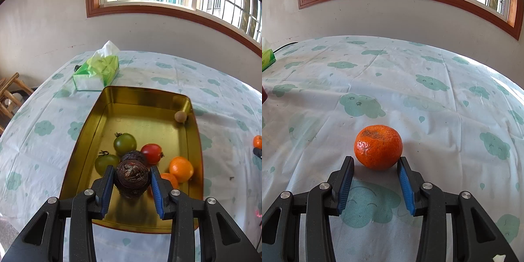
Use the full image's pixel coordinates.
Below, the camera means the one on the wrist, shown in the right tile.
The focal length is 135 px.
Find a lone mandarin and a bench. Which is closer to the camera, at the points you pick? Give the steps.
Lone mandarin: pixel (378, 146), depth ≈ 10.3 cm
Bench: pixel (442, 108), depth ≈ 17.1 cm
Compare the depths: 10.3 < 17.1
Answer: lone mandarin
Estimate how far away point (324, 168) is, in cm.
12.3
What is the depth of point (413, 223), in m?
0.090
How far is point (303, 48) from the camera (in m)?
0.386
